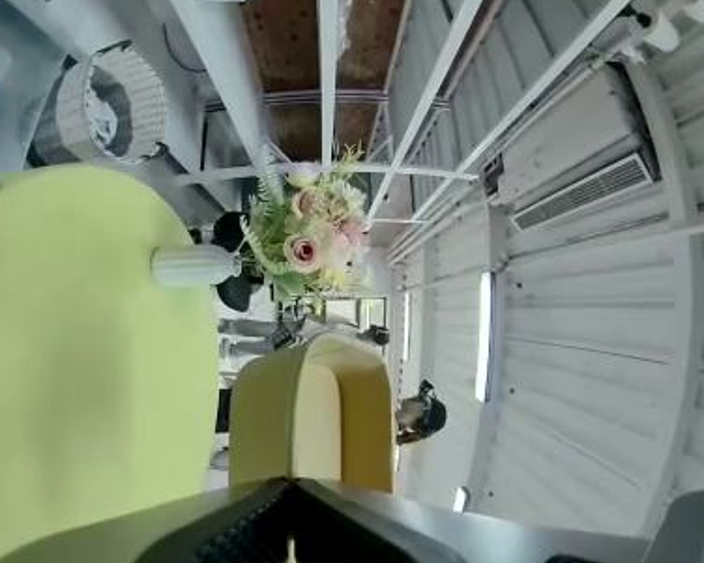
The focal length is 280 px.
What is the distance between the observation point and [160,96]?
905 mm

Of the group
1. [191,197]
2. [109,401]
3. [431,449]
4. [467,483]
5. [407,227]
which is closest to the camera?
[109,401]

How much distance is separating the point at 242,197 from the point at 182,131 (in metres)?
1.305

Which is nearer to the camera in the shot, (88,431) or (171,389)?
(88,431)

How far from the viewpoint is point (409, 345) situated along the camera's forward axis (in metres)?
5.415

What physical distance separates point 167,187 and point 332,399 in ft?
6.989

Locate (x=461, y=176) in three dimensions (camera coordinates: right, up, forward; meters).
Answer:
(0.805, 0.774, 2.107)

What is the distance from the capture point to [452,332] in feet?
14.915

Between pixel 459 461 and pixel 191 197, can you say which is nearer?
pixel 191 197

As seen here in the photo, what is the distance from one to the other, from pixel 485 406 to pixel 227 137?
383.7cm

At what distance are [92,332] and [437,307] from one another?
5321 millimetres

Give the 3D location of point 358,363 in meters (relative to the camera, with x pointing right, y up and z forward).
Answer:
(0.005, -0.054, 0.185)

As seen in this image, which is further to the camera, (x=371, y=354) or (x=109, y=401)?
(x=109, y=401)

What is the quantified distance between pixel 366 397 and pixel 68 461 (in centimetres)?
30.8

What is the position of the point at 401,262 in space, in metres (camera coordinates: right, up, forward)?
(0.984, 0.379, 5.834)

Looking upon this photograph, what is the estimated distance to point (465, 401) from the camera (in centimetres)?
369.7

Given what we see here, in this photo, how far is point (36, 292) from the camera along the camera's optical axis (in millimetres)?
161

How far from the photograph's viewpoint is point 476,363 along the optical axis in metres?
3.684

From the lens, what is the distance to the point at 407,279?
18.998ft

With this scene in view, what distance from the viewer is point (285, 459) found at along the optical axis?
0.095m

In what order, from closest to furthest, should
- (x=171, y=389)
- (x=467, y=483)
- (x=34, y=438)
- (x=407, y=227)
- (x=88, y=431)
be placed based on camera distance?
(x=34, y=438) → (x=88, y=431) → (x=171, y=389) → (x=467, y=483) → (x=407, y=227)

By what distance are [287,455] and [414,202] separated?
10.259 feet

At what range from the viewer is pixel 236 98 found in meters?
1.262
